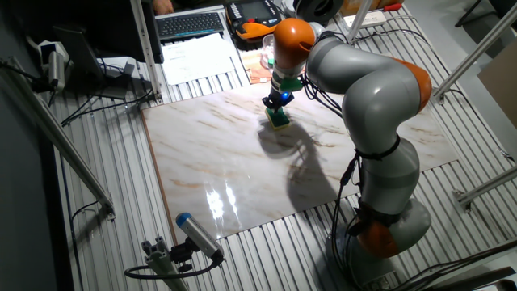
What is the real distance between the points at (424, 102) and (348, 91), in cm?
17.1
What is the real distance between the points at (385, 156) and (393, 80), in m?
0.17
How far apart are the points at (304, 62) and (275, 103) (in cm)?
26.7
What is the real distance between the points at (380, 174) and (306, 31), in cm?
46.9
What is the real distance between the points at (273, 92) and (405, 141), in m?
0.56
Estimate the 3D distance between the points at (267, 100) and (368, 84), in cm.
59.6
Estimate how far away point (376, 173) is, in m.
0.90
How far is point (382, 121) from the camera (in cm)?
79.8
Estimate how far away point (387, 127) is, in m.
0.81
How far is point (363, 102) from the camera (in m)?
0.79
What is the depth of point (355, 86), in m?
0.83
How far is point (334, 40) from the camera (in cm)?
97.1
